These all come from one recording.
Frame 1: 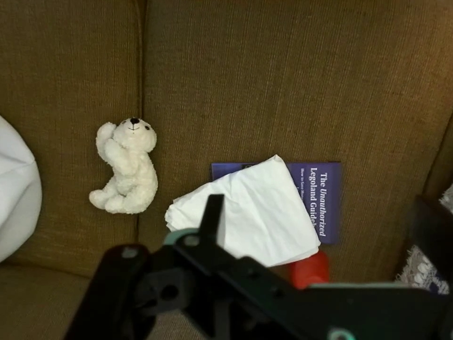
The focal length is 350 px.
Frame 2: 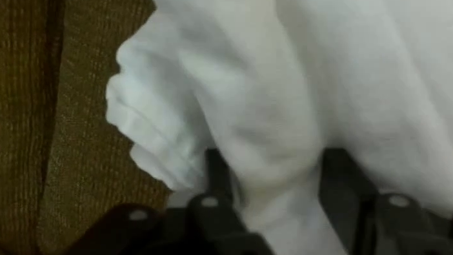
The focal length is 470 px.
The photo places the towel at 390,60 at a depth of 13.3 cm.
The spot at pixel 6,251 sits 32.4 cm from the camera.
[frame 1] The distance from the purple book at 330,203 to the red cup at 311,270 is 12.5 cm.
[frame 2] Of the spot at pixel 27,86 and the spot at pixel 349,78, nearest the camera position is the spot at pixel 349,78.
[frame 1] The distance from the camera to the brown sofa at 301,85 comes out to 56.6 cm.
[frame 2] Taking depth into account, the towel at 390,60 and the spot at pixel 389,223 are 4.4 cm apart.
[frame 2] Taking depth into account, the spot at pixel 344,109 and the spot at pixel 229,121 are 3.4 cm apart.
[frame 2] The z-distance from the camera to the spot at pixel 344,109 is 14.4 cm.
